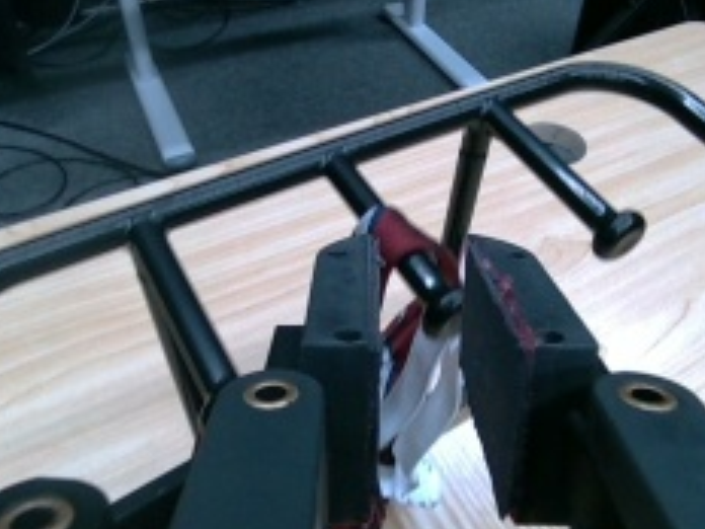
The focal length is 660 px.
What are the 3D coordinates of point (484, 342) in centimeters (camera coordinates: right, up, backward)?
(1.8, -1.1, -9.2)

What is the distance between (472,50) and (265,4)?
60.1 cm

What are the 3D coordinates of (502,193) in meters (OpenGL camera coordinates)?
(0.097, 0.046, -0.425)

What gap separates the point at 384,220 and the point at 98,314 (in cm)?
27.4

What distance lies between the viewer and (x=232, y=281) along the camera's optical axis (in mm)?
371

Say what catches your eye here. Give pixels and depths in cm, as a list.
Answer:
- top bar [214,196]: 14.0 cm

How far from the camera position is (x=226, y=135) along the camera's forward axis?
1441 mm

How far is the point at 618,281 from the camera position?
0.375 meters

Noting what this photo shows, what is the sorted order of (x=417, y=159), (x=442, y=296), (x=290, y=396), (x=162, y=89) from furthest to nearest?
1. (x=162, y=89)
2. (x=417, y=159)
3. (x=442, y=296)
4. (x=290, y=396)

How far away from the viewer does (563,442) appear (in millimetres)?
77

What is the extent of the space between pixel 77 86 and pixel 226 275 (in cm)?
141.1

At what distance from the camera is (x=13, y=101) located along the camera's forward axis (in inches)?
60.39

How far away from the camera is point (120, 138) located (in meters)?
1.449

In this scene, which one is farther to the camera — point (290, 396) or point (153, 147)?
point (153, 147)

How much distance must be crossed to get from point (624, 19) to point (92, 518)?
155.2cm

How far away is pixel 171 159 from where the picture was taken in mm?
1344

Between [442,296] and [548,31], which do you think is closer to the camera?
[442,296]

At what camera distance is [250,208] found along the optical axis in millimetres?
410
